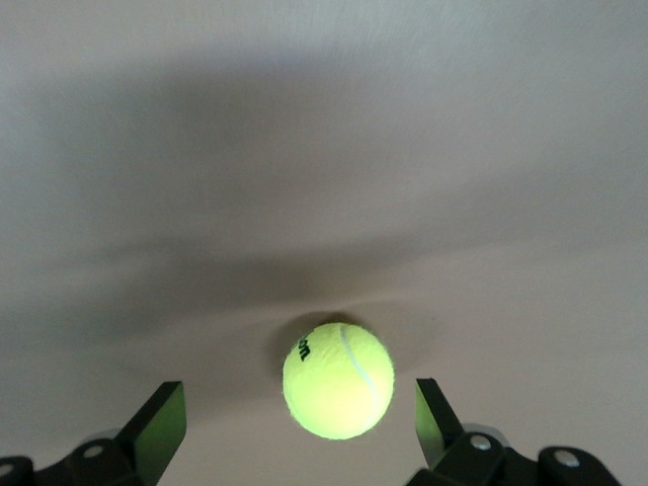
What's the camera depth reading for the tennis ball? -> 8.1 in.
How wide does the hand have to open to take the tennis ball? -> 2.5 in.
